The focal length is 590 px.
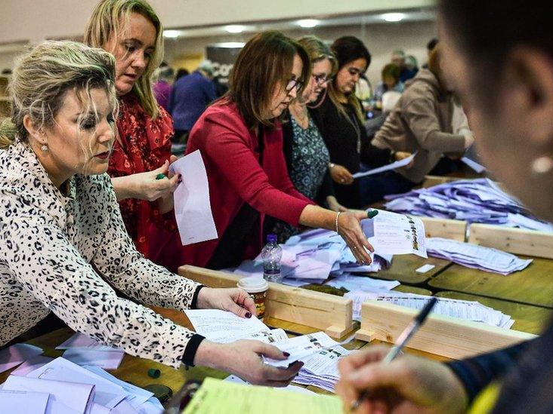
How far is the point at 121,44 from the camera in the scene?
1990mm

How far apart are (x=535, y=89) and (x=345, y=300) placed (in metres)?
1.29

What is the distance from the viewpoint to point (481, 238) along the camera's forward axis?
8.82ft

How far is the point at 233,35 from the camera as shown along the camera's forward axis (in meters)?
5.87

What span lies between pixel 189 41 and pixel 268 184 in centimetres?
466

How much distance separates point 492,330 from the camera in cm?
152

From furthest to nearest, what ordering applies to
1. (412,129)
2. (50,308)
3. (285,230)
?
1. (412,129)
2. (285,230)
3. (50,308)

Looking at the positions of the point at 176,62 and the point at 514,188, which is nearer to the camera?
the point at 514,188

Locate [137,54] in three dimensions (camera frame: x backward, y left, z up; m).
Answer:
(-2.01, 0.48, 0.53)

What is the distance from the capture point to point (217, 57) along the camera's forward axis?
255 inches

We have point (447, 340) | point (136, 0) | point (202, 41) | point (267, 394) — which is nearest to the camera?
point (267, 394)

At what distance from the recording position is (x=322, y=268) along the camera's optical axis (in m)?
2.15

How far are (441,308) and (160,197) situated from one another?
0.99 metres

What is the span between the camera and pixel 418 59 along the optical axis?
6.33 meters

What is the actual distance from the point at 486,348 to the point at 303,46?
1366 millimetres

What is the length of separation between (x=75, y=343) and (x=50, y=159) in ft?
1.78

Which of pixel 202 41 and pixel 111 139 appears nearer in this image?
pixel 111 139

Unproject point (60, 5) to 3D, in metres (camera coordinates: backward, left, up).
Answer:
(-6.36, 2.36, 2.21)

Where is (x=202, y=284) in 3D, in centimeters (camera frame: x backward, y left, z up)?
(-184, 23, -24)

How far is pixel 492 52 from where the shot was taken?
46 centimetres

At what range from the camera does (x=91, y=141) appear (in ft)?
4.50

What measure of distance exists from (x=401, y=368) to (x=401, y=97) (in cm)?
315

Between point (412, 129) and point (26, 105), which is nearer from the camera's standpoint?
point (26, 105)
